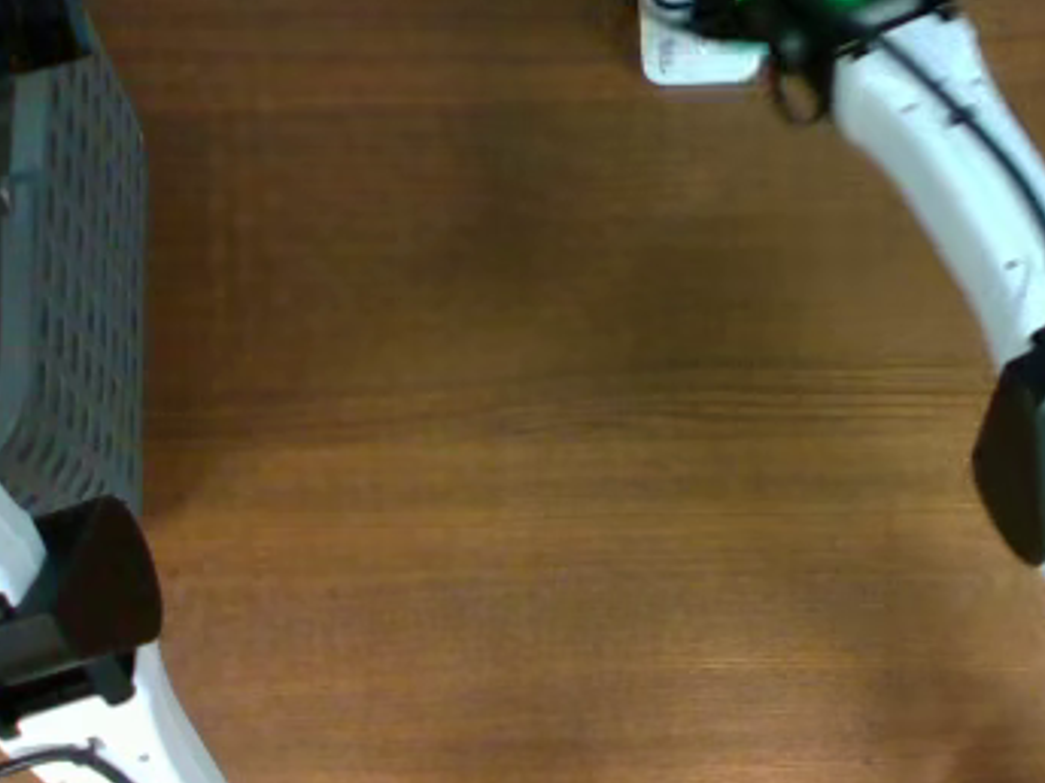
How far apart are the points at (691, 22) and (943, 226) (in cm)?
27.1
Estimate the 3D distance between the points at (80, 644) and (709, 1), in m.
0.522
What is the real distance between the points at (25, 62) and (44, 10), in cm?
2.4
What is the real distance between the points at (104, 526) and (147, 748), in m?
0.106
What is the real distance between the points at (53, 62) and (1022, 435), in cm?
43.8
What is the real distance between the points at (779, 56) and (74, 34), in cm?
31.9
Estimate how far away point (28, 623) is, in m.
0.463
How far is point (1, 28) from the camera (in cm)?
56.5
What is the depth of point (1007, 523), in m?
0.642
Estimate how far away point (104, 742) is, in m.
0.567
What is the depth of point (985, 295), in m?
0.613
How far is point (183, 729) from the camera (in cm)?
62.7
